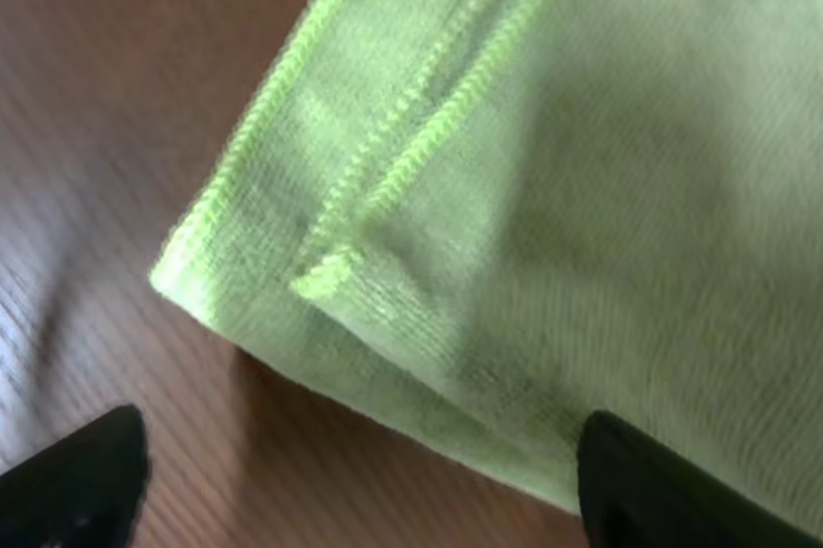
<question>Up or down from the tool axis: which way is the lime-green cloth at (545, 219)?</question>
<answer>The gripper should go up.</answer>
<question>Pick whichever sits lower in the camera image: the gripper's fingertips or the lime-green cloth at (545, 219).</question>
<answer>In the camera image, the gripper's fingertips appear lower than the lime-green cloth at (545, 219).</answer>
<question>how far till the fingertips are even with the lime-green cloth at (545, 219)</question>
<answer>About 0.051 metres.</answer>
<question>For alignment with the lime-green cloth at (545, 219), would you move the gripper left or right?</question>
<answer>That's right.</answer>
